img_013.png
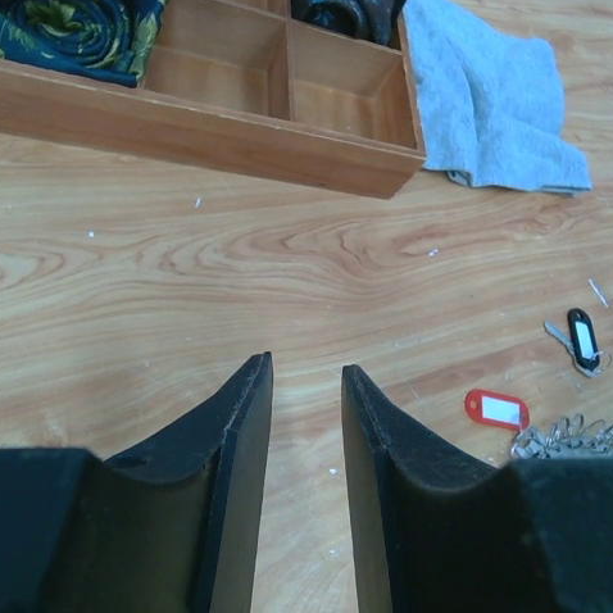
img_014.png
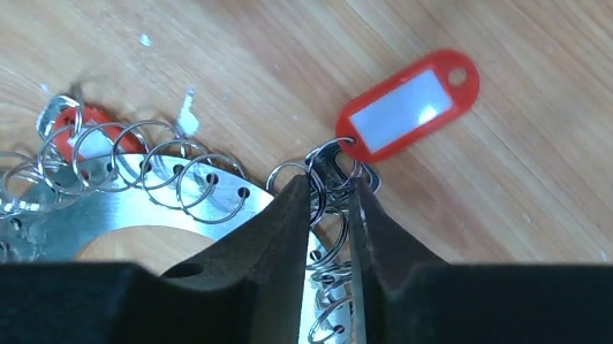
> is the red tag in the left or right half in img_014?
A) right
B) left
A
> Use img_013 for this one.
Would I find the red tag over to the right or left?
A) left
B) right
B
